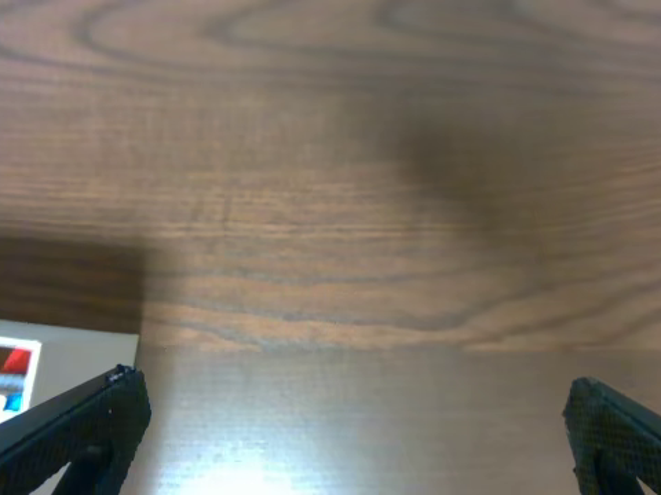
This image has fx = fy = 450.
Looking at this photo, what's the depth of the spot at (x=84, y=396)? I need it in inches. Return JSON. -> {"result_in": 3.2}
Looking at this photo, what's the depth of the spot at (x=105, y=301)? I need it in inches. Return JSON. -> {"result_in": 12.6}
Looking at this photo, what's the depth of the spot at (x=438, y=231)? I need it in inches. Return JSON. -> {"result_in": 12.4}
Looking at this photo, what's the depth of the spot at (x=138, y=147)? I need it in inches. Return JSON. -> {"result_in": 13.3}
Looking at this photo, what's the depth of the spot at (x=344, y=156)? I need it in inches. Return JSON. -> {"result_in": 13.0}
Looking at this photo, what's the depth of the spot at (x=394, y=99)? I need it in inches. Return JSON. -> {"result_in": 13.2}
